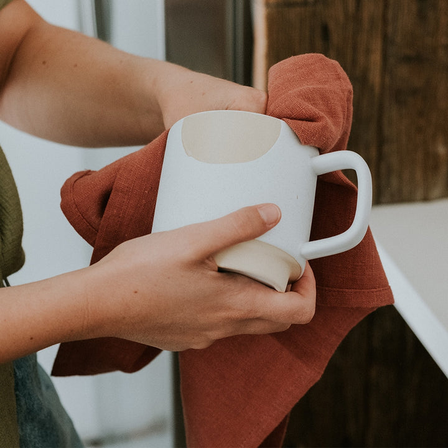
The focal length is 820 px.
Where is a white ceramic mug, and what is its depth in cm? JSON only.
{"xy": [253, 178], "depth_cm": 46.1}
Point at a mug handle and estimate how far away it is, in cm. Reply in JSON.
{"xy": [360, 210], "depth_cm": 46.9}
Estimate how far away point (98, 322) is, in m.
0.494
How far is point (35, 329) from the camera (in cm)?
48.4
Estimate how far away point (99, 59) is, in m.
0.637
